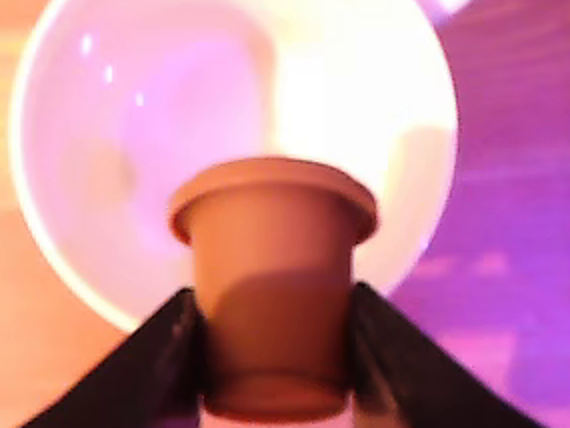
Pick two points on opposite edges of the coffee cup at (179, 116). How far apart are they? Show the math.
True size: about 8.1 cm
Edge pixels: (11, 142), (448, 75)
Size in pixels = sqrt((448 - 11)^2 + (142 - 75)^2) = 442 px
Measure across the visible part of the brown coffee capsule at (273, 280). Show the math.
True size: about 3.3 cm
Edge pixels: (273, 157), (273, 421)
Size in pixels = 421 - 157 = 264 px
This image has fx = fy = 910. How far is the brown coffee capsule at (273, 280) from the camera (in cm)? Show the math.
Depth = focal length * true size / size in pixels = 910 * 3.3 / 264 = 11.4 cm
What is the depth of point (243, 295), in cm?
11.5
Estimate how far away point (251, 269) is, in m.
0.12
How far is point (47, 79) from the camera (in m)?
0.17
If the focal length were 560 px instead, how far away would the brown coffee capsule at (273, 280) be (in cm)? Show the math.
Depth = focal length * true size / size in pixels = 560 * 3.3 / 264 = 7.0 cm
